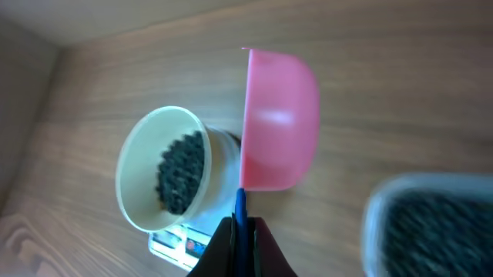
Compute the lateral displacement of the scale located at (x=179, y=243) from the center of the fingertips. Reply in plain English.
The lateral shift required before the jaws line up with the scale located at (x=179, y=243) is 102 mm left.
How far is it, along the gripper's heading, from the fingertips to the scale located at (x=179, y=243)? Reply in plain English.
Looking down the gripper's axis, the fingertips are behind the scale located at (x=179, y=243) by 210 mm.
